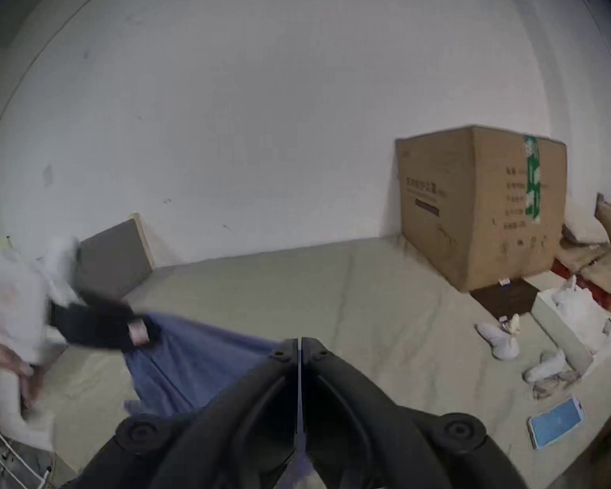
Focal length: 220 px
<question>What's the z-distance of the point at (292, 160) from the camera?</question>
<answer>around 105.7cm</answer>
<question>What distance is the point at (274, 100) from the camera at?</question>
<answer>around 94.8cm</answer>
<question>Depth reading at the point at (366, 68)?</question>
<answer>around 87.0cm</answer>
<question>Is the point at (124, 251) farther from the camera than the point at (240, 325), or is it the other way around?</question>
<answer>the point at (124, 251)</answer>
<question>Can you tell how far the point at (179, 234) is from the camera?</question>
<answer>around 119.1cm</answer>
<question>Measure the straight-line distance from the point at (179, 234) to the point at (199, 164).</question>
<answer>around 43.3cm</answer>
